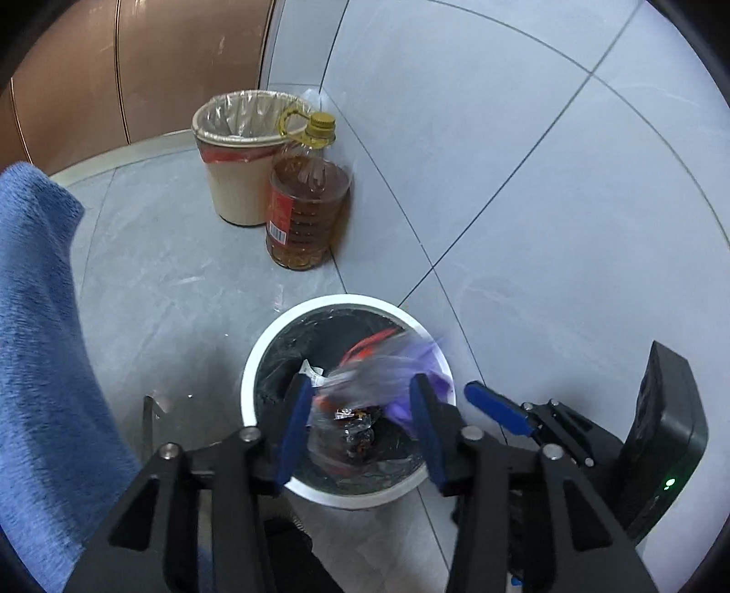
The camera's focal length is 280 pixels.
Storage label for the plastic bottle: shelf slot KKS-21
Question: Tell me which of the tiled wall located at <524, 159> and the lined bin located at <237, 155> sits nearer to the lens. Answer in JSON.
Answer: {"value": "tiled wall"}

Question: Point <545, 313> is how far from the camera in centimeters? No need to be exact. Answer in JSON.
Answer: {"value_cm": 21}

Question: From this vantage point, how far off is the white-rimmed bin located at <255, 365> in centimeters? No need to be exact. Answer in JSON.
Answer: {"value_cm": 27}

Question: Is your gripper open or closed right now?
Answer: Your gripper is open, with its fingers apart.

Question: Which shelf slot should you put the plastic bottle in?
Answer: KKS-21

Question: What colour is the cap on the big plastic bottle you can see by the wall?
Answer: Yellow

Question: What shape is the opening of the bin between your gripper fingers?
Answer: The bin's opening is round.

